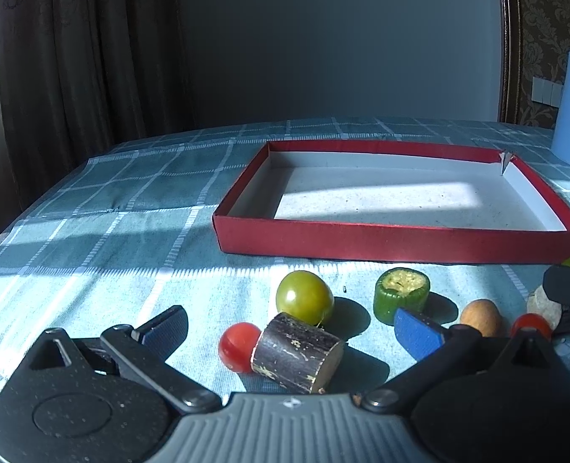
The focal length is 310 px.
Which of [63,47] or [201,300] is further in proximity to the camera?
[63,47]

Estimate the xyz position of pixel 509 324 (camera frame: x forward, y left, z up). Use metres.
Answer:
(0.157, -0.144, -0.060)

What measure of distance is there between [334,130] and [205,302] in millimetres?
415

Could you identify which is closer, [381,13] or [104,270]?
[104,270]

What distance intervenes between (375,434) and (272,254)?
0.191 meters

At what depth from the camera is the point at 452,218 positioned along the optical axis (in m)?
0.261

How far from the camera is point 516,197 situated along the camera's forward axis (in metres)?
0.288

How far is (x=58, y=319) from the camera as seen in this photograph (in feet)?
0.605

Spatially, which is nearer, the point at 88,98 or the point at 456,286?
the point at 456,286

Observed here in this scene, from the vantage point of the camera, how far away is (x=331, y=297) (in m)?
0.168

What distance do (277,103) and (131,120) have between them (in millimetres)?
559

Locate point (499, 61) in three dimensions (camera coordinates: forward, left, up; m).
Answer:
(0.766, -0.728, 0.586)

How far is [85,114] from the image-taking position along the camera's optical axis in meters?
0.691

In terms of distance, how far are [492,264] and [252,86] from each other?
3.761 feet

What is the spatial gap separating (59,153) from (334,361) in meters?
0.898

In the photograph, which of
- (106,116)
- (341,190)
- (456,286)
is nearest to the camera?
(456,286)

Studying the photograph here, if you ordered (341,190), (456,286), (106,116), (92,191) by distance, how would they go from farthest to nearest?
1. (106,116)
2. (92,191)
3. (341,190)
4. (456,286)

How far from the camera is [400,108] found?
40.78 inches

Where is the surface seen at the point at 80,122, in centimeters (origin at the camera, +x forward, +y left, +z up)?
(68.8, 56.0, 29.7)

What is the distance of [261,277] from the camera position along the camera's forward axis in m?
0.220

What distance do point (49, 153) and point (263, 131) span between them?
2.083 ft

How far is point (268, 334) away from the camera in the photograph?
0.456 feet

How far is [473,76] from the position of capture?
87.1 centimetres
